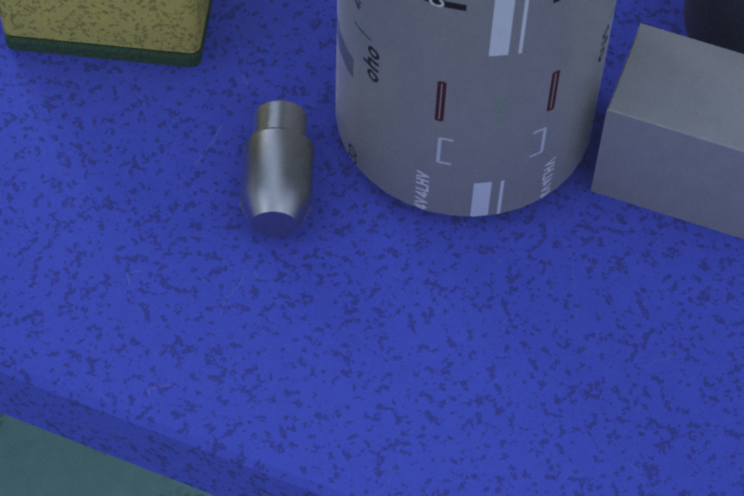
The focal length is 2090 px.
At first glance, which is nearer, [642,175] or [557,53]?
[557,53]

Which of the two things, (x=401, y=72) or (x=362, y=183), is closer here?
(x=401, y=72)

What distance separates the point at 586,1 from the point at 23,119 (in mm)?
182

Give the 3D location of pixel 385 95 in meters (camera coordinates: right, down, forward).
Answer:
(0.004, -0.041, 0.566)

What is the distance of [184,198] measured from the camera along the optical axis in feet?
1.99

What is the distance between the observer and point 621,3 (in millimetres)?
651

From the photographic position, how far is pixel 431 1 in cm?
52.3

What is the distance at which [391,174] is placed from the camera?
1.947 feet

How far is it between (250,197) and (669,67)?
0.404ft

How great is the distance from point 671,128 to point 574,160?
1.49 inches

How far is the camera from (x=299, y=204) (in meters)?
0.59

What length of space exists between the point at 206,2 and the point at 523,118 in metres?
0.12

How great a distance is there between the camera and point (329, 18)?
64.5cm

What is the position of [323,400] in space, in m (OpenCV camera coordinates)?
(-0.013, 0.042, 0.572)

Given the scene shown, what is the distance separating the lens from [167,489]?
4.967 ft

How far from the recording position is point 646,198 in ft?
1.98

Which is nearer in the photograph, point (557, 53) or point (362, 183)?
point (557, 53)

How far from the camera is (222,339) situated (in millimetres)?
582

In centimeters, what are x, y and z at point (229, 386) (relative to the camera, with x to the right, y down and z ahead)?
(-3.9, 3.8, 57.4)

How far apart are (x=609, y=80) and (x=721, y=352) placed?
9.8 centimetres
